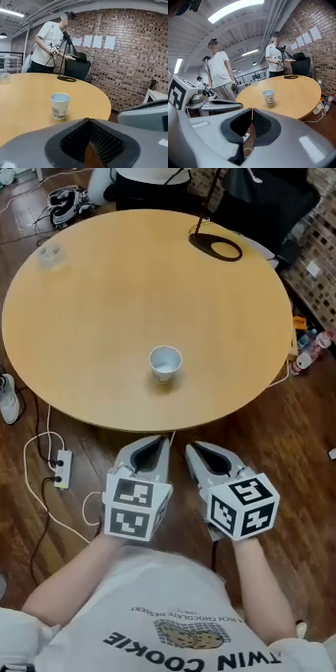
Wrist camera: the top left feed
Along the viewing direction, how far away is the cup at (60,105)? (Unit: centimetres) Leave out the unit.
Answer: 26.5
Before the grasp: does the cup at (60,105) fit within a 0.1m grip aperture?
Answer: yep
